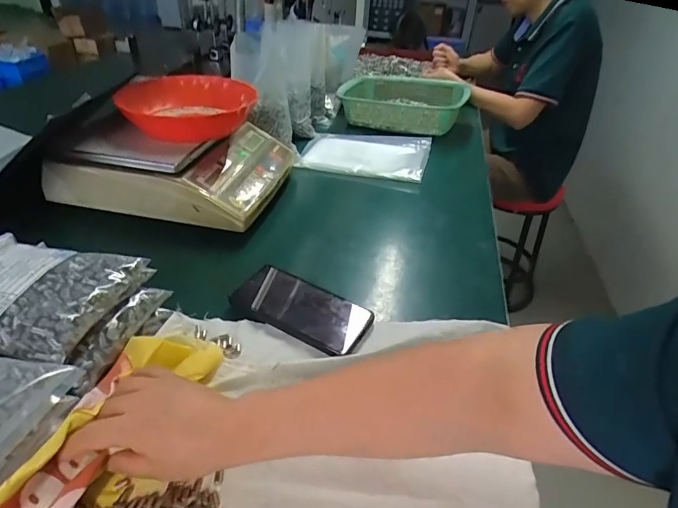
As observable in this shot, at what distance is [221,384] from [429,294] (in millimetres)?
278

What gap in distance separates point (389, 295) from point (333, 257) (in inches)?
4.57

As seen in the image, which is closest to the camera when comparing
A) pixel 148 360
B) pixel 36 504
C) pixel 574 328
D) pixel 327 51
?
pixel 574 328

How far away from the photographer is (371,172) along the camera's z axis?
2.684 ft

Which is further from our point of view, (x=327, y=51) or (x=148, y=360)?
(x=327, y=51)

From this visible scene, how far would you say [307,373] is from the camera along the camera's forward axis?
44.0 centimetres

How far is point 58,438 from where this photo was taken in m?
0.321

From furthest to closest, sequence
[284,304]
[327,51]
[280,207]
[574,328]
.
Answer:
[327,51], [280,207], [284,304], [574,328]

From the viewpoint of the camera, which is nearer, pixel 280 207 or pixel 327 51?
pixel 280 207

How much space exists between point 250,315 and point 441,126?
0.658 metres

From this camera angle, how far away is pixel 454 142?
1045mm

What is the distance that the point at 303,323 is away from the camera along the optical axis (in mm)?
484

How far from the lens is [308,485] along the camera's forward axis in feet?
1.175

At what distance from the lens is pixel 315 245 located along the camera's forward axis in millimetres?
659

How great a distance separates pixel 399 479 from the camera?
0.359 metres

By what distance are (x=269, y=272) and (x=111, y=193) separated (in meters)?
0.288

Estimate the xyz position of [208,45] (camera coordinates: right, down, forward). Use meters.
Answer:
(-0.413, -0.660, 1.374)

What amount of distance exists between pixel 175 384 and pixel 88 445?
0.073 m

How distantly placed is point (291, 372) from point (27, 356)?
0.732 feet

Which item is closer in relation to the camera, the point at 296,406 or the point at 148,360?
the point at 296,406

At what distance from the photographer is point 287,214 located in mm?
783

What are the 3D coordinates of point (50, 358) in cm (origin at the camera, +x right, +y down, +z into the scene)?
(-23.2, 8.4, 35.0)

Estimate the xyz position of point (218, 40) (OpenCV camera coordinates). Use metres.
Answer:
(-0.393, -0.700, 1.424)
